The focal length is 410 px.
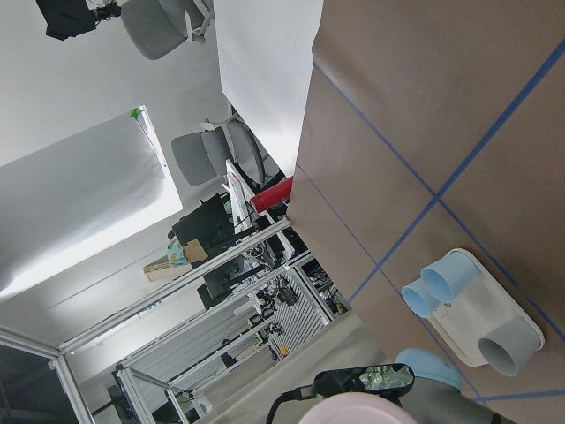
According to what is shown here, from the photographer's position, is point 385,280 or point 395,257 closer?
point 395,257

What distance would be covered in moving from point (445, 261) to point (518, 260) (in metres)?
0.123

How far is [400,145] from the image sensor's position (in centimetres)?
78.2

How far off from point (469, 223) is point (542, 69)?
30.8 cm

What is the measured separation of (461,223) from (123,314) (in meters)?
1.144

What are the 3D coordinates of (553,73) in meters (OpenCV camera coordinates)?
(0.316, -0.160, 0.476)

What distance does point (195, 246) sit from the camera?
2.335 meters

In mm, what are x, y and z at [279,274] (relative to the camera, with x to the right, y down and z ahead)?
(-22, 337, 2165)

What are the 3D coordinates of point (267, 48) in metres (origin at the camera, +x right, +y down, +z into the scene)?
(-0.052, -0.510, 1.280)

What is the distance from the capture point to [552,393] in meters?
0.750

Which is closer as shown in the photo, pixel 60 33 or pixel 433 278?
pixel 433 278

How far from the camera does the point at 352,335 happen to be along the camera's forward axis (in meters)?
1.915

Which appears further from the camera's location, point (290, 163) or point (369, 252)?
point (290, 163)

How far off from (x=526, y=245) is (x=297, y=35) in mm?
779

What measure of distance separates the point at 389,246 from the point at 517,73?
0.565 meters

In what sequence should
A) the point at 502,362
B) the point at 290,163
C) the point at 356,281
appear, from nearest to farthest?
the point at 502,362, the point at 356,281, the point at 290,163

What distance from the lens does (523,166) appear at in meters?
0.572

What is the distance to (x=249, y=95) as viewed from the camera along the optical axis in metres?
1.588

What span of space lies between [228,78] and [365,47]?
3.504 ft

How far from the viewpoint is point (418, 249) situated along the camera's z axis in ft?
2.969

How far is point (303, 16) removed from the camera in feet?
3.385

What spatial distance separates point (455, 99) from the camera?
617mm

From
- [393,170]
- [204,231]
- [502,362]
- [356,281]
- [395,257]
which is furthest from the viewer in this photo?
[204,231]
